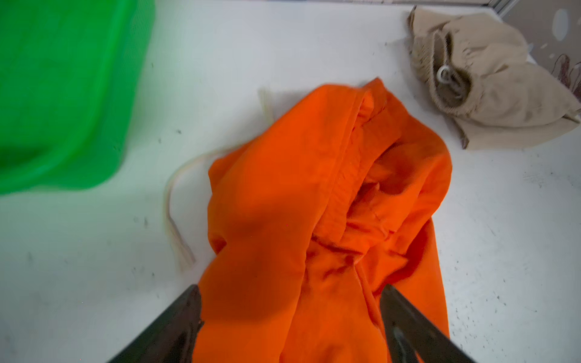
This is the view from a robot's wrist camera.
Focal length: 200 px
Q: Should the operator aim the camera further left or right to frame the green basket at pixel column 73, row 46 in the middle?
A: left
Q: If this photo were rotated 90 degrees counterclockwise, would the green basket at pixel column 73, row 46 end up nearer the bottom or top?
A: bottom
